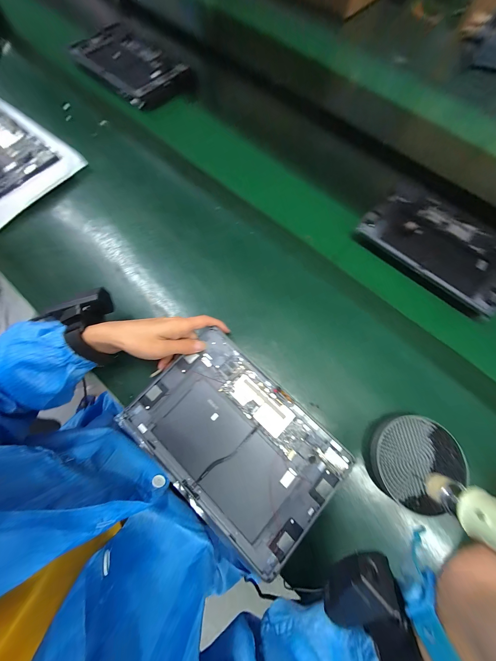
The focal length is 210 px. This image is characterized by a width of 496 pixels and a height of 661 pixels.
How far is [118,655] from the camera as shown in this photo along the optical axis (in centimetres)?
18.4

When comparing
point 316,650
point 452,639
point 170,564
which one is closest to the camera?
point 452,639

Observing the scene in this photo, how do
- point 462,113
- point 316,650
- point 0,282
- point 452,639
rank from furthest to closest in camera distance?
point 462,113, point 0,282, point 316,650, point 452,639

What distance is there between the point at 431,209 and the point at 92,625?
2.320ft

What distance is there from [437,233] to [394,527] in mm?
462

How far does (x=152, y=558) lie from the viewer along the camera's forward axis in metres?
0.257

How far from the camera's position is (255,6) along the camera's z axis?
0.686 metres

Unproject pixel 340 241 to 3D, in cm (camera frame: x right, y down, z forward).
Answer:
(17.2, -16.5, 39.9)

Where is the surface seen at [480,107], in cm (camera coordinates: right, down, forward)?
(70.2, -67.4, 64.9)

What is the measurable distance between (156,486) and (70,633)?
0.170 meters

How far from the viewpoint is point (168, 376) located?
0.292 meters

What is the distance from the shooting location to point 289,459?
0.267 metres

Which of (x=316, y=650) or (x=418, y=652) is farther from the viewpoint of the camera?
(x=316, y=650)

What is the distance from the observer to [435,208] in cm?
39.6

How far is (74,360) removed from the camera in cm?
27.2

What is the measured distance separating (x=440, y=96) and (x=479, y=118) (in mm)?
140

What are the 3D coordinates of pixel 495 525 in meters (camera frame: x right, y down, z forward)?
(0.172, 0.136, 0.149)

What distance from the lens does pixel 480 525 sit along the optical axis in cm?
15.6

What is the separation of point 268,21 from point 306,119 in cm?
50.4

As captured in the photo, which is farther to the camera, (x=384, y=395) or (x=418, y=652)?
(x=384, y=395)

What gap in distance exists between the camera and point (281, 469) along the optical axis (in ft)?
0.870

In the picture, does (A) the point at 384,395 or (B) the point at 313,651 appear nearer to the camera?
(B) the point at 313,651

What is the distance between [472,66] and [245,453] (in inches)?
44.97
